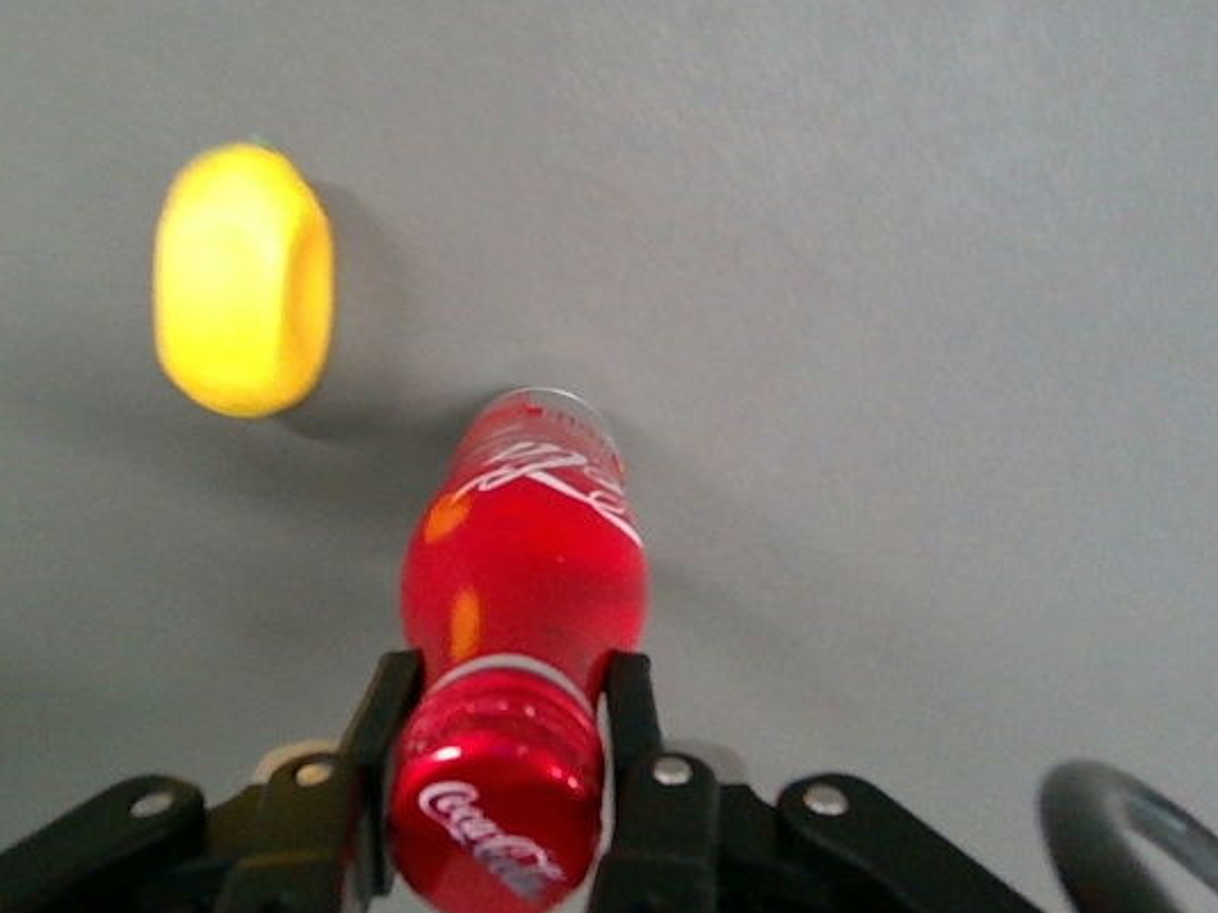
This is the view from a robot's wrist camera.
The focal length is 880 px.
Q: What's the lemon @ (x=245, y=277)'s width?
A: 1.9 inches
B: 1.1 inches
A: A
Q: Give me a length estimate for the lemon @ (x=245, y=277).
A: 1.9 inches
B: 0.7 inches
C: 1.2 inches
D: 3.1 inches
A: D
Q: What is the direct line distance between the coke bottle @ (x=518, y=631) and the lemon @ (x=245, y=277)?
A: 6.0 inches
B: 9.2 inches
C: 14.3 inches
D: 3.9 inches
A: A
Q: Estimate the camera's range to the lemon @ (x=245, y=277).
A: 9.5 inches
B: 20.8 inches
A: A
